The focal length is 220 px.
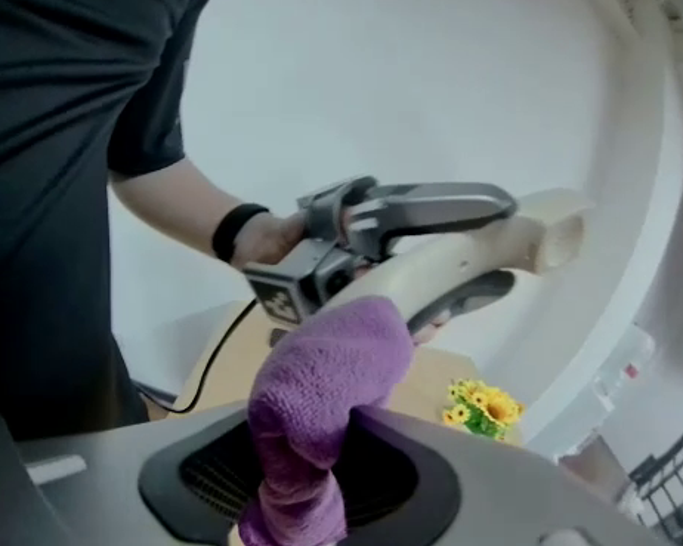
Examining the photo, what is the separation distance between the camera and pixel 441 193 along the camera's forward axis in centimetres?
13.2

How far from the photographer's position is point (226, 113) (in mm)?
515

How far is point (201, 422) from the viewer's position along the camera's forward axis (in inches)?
2.34

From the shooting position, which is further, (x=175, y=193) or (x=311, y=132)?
(x=311, y=132)

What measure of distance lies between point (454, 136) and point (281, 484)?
0.83 meters

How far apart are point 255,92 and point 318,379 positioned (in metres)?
0.73

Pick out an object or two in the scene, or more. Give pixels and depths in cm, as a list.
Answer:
- handset (481, 261): 13.9 cm
- cloth (318, 397): 7.0 cm

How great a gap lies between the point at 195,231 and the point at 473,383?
64.5cm

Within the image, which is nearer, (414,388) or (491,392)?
(491,392)

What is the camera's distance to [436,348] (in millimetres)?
894

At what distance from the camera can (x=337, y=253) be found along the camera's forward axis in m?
0.15

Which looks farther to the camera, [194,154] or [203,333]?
[203,333]

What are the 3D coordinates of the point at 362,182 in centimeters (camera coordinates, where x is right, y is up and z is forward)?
(1.9, 7.6, 18.6)

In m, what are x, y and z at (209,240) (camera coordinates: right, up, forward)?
(-0.139, 0.037, 0.212)

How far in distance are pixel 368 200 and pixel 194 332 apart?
0.82m

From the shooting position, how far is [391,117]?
581 millimetres

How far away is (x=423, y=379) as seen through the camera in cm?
67.0

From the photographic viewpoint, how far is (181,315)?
2.207 ft
